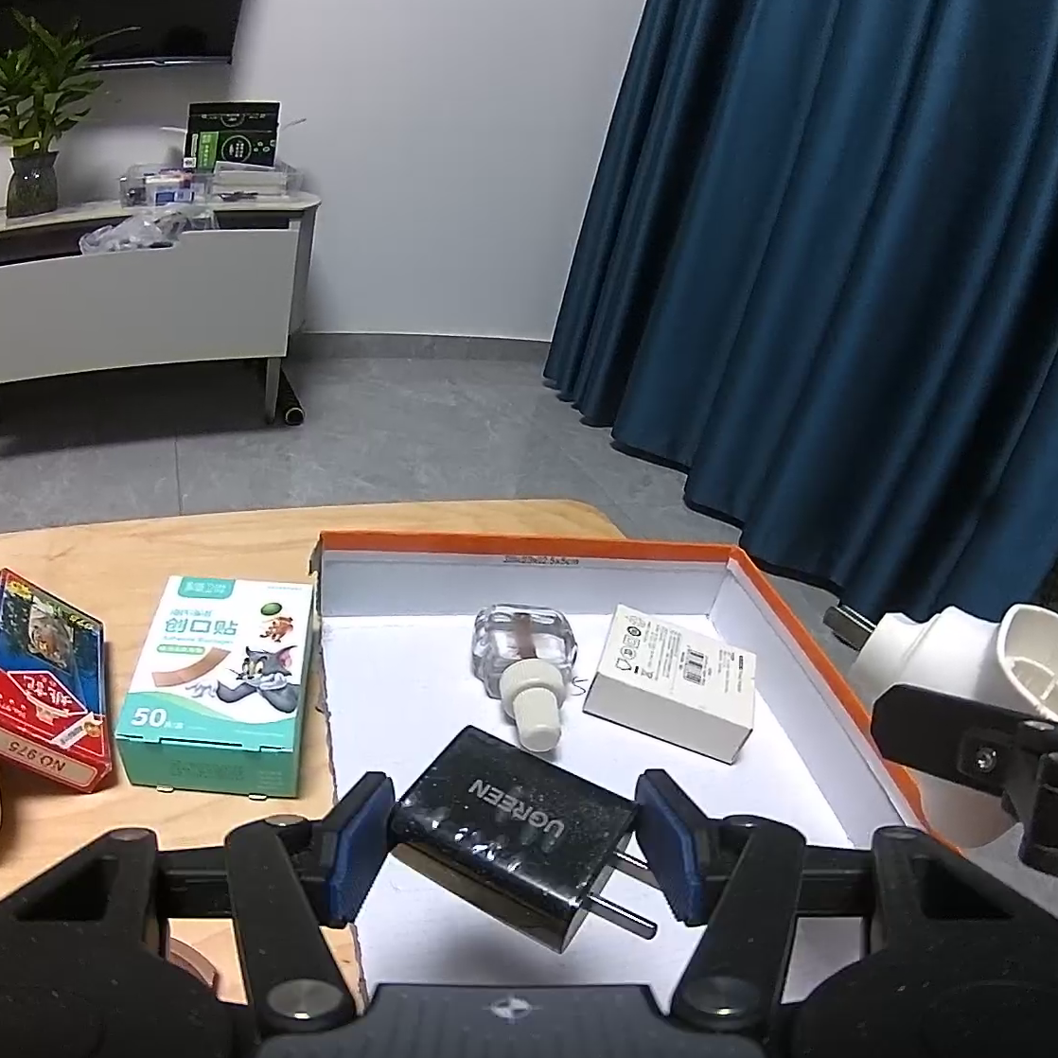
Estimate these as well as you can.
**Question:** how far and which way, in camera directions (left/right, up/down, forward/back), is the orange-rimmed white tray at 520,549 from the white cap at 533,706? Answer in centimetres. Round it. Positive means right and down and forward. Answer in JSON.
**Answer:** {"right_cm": -1, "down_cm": -7, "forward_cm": 6}

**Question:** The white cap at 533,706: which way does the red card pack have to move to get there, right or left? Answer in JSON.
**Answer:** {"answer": "right"}

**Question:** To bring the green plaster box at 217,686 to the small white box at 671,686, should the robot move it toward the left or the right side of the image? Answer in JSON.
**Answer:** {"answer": "right"}

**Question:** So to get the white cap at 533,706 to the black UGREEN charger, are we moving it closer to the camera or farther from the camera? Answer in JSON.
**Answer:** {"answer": "closer"}

